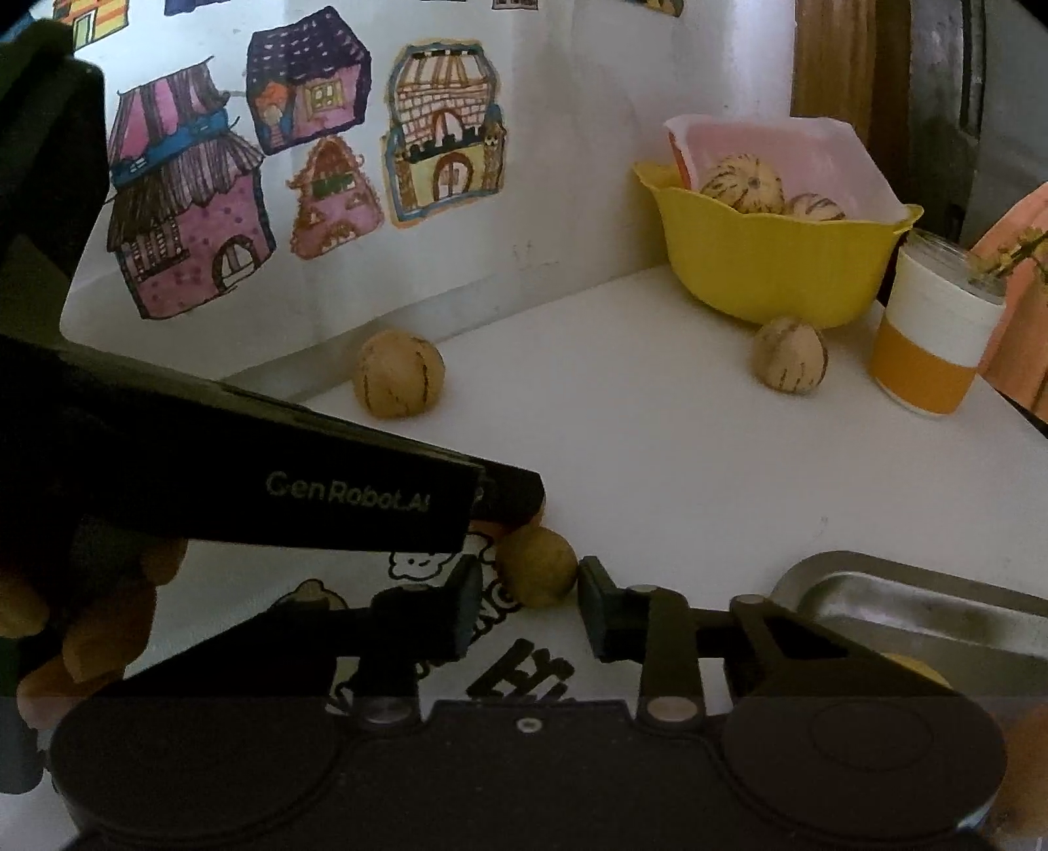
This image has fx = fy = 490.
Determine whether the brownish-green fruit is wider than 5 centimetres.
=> No
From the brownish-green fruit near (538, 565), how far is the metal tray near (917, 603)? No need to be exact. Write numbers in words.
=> Fifteen centimetres
